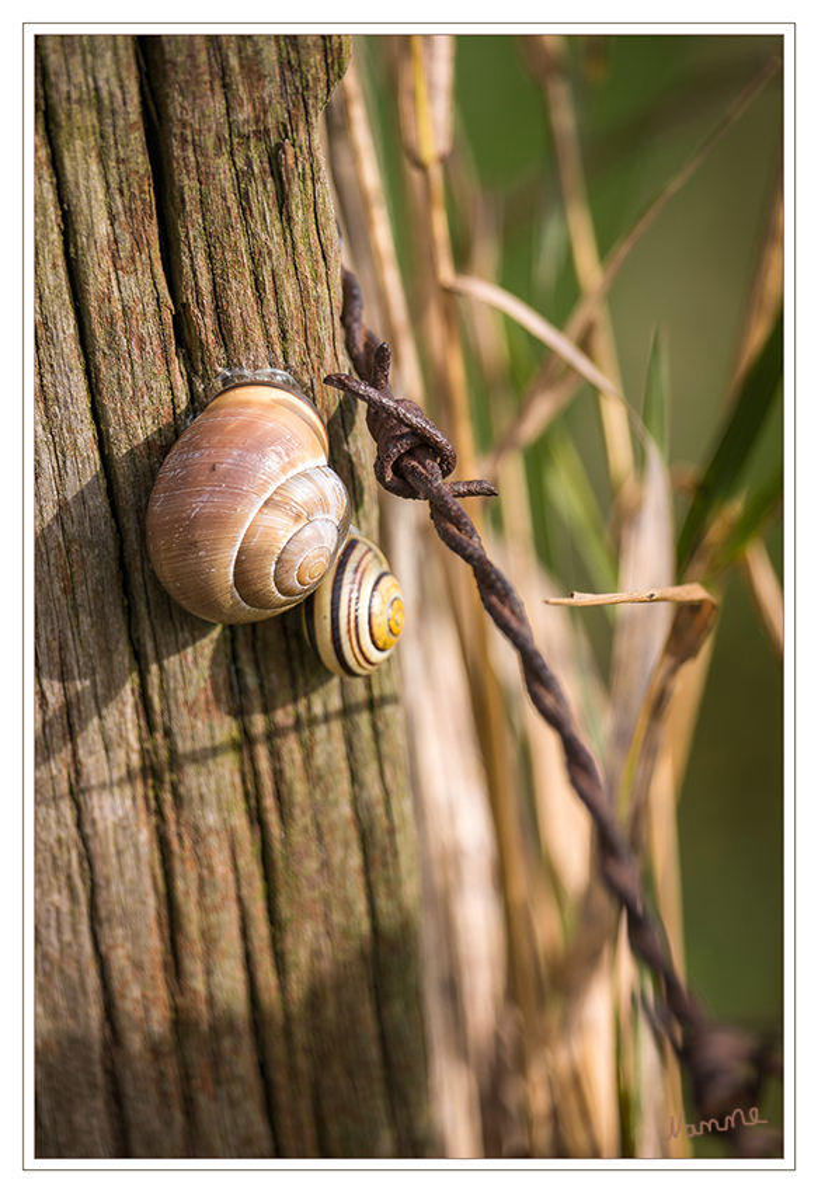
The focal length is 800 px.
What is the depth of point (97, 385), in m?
0.072
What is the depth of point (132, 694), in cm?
7.7
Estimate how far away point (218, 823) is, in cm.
8.0
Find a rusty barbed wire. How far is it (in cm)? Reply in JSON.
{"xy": [619, 866], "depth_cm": 7.0}
